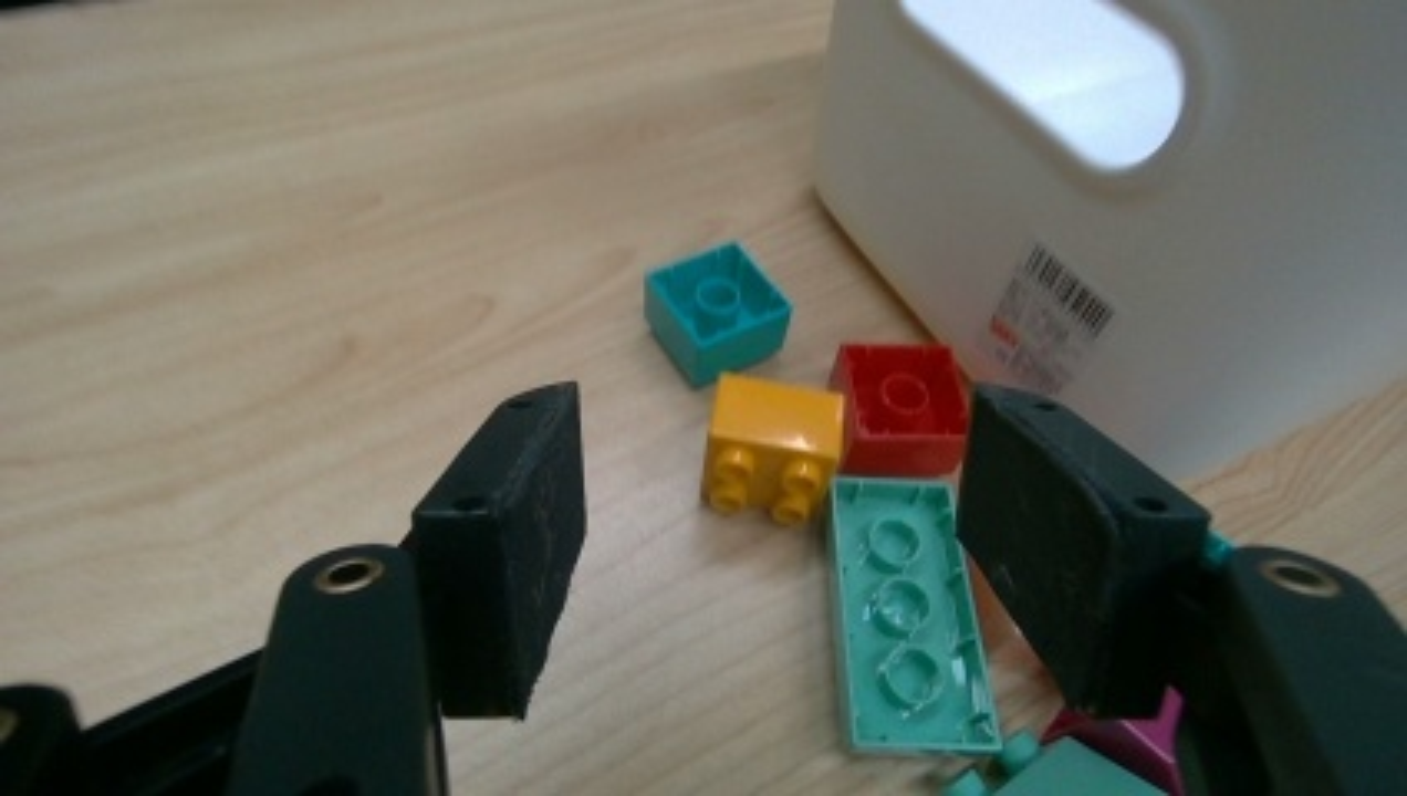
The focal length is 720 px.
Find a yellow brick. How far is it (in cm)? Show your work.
Location: (774, 446)
Edges: (709, 439), (836, 461)
Apparent size = √((836 - 709)² + (461 - 439)²) = 129 px
True size ≈ 3.0 cm
Depth = focal length × true size / apparent size = 720 × 3.0 / 129 = 16.7 cm
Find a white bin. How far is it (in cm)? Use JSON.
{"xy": [1163, 250], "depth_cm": 14.0}
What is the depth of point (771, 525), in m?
0.19
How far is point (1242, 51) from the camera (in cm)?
11.5
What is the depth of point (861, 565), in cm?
17.8
